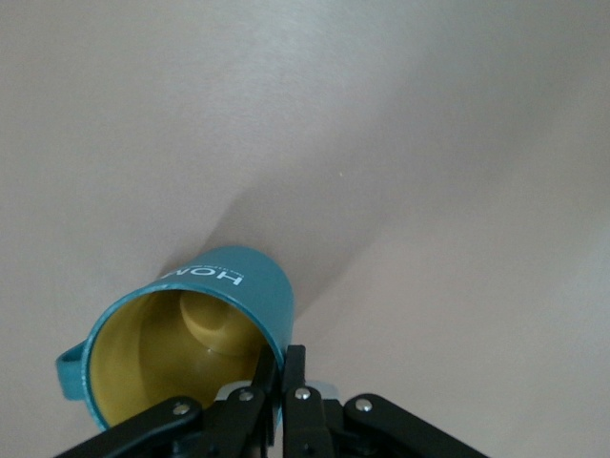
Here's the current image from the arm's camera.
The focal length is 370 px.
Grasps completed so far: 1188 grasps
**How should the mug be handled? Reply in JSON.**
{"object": "mug", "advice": "Grip the rim or handle firmly but gently, and avoid dropping it."}

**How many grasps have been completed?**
So far, 1188 grasps have been completed.

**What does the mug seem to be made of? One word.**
Ceramic

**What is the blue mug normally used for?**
It is normally used for drinking beverages such as coffee or tea.

**How far off is the cup @ 191,334 from whoever took this picture?**
about 218 mm

